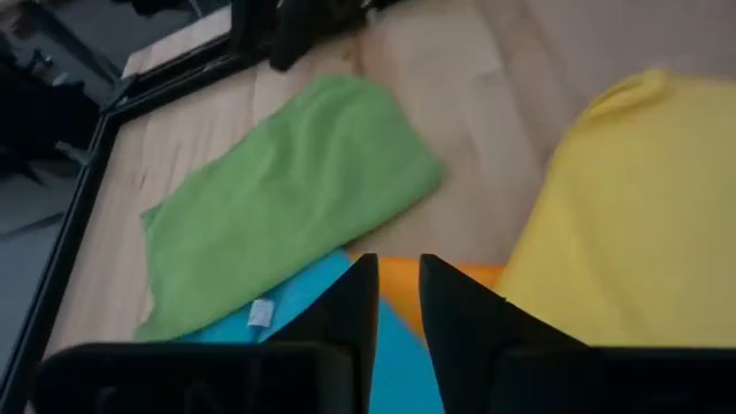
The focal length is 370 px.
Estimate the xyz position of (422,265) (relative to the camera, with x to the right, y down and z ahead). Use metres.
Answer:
(0.014, 0.015, 0.101)

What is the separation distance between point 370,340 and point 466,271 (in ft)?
0.65

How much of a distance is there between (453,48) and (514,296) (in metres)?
0.26

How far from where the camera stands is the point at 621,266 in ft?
0.75

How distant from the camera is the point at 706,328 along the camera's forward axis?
0.20m

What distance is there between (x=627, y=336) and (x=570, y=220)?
7.8 centimetres

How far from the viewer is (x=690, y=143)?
24.7cm

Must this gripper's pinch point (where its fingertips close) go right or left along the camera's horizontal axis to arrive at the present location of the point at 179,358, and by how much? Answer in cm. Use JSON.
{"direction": "left", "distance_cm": 2.8}

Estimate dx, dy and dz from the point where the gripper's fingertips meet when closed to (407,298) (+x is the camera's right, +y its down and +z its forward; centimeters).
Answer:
(1.6, 4.5, 16.0)

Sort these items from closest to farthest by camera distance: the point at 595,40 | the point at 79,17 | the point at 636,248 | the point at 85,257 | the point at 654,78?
1. the point at 636,248
2. the point at 654,78
3. the point at 595,40
4. the point at 85,257
5. the point at 79,17

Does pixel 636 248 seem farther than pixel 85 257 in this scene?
No

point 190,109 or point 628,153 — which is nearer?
point 628,153

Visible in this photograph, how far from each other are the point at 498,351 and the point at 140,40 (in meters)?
3.06

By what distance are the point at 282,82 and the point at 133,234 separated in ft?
0.82

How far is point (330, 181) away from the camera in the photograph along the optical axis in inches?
13.49

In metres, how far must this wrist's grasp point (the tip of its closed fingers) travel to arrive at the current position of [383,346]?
0.14

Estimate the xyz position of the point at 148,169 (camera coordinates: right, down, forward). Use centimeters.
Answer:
(-28.6, -5.2, 47.5)

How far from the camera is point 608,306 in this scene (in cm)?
22.0

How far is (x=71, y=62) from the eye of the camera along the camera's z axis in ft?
7.96

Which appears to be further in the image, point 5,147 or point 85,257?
point 5,147

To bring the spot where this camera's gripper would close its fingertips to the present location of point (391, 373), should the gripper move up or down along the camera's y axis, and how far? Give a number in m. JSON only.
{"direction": "down", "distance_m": 0.079}

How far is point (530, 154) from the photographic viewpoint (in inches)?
11.57

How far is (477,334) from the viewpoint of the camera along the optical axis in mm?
65

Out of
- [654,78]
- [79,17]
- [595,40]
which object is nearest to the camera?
[654,78]

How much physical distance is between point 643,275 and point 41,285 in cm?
57.2

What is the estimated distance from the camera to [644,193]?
0.24 m

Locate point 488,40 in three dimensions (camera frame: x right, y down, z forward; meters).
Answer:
(0.116, -0.167, 0.365)
